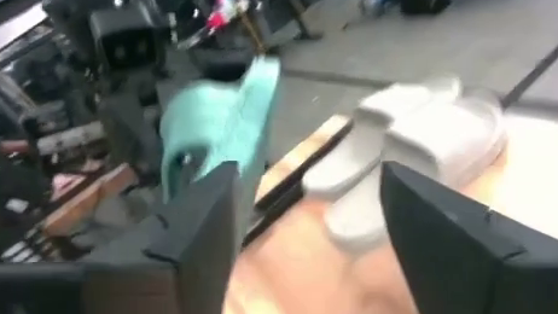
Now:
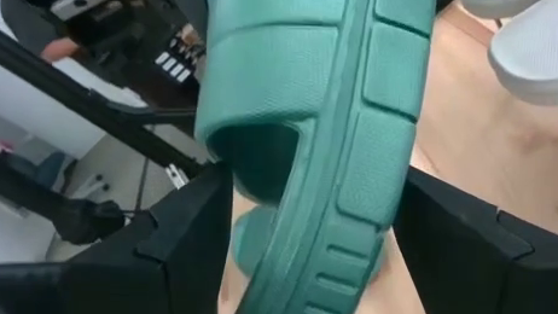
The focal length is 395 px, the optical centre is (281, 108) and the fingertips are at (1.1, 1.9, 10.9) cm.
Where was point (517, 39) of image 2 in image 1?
[338, 214]
